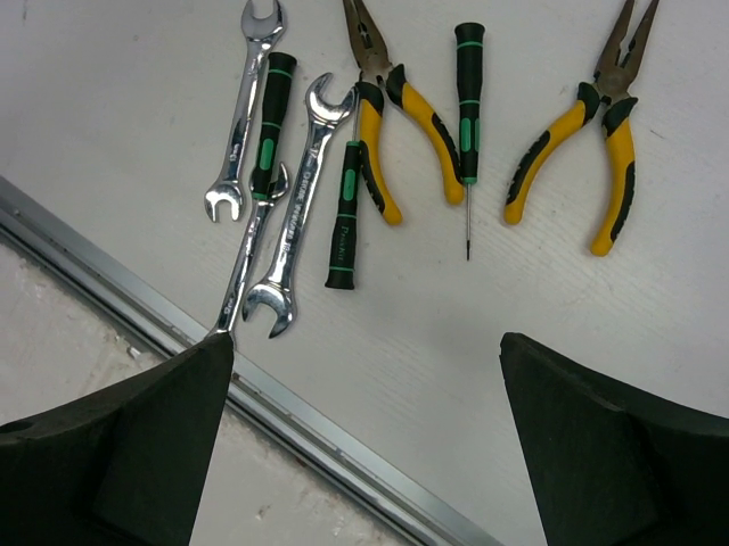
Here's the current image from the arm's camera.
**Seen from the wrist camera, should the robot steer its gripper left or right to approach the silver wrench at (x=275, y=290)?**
left

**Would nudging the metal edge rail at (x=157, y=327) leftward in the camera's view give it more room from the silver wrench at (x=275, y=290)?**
yes

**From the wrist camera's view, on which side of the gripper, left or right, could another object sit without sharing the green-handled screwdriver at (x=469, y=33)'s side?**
left

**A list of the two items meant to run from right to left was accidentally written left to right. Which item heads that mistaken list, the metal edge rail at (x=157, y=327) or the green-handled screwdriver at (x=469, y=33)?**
the metal edge rail

